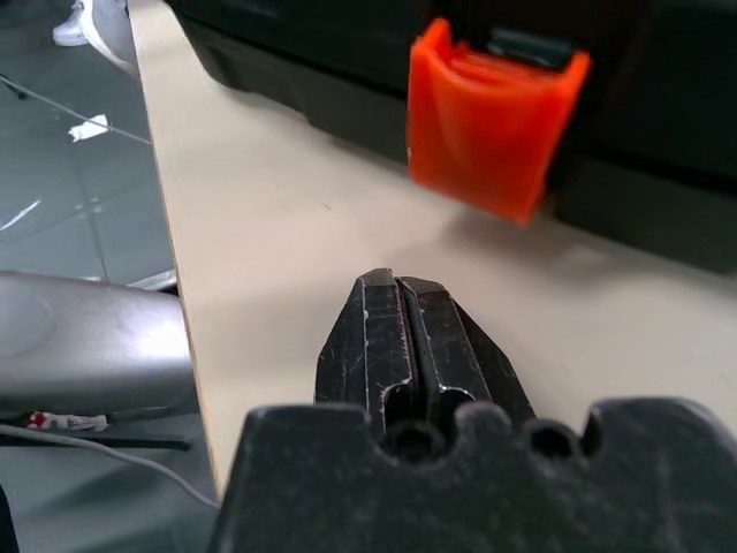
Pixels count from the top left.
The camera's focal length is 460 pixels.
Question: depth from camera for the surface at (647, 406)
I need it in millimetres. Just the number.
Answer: 57

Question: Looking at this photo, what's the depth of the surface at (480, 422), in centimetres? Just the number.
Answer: 6.0

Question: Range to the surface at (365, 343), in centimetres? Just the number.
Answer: 7.3

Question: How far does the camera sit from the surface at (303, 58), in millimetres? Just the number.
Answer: 115

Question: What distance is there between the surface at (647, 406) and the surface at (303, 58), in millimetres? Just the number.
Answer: 106

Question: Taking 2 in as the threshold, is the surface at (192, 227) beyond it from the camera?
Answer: Yes

